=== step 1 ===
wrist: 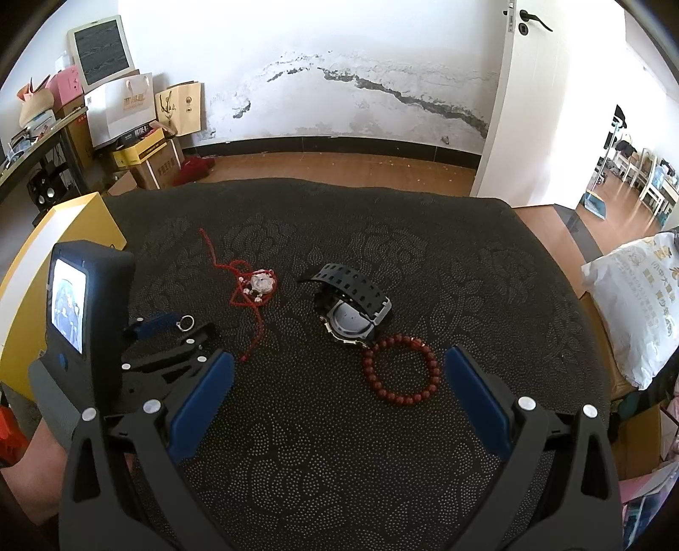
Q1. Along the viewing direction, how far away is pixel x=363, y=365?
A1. Approximately 21.1cm.

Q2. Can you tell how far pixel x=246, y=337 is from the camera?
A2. Approximately 23.0cm.

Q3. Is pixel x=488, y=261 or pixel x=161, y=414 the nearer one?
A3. Pixel x=161, y=414.

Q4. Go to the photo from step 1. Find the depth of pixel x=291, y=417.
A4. Approximately 18.5cm.

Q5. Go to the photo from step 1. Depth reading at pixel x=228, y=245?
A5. Approximately 30.8cm.

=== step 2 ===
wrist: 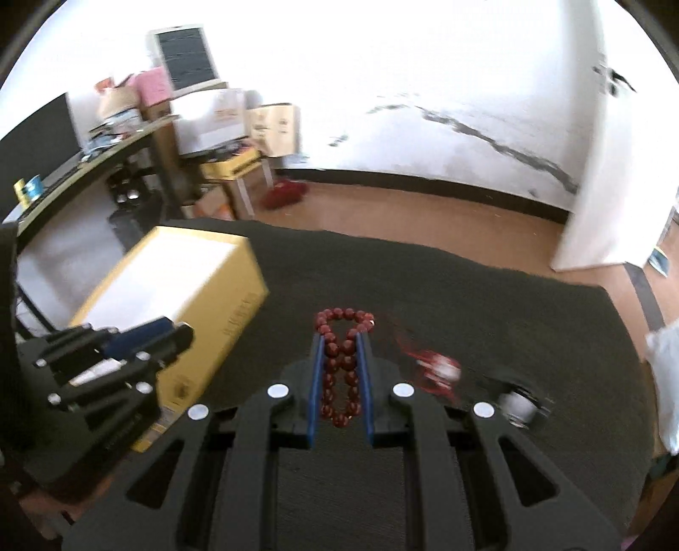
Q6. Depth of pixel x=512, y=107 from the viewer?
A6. Approximately 91.0cm.

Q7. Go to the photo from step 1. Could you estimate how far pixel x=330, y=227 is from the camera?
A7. Approximately 32.5cm.

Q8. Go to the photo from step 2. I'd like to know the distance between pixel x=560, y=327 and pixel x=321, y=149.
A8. Approximately 161.6cm.

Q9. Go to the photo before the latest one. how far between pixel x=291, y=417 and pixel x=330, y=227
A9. Approximately 22.7cm.

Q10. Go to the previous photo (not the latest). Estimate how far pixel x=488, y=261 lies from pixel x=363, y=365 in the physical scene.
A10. Approximately 20.5cm.

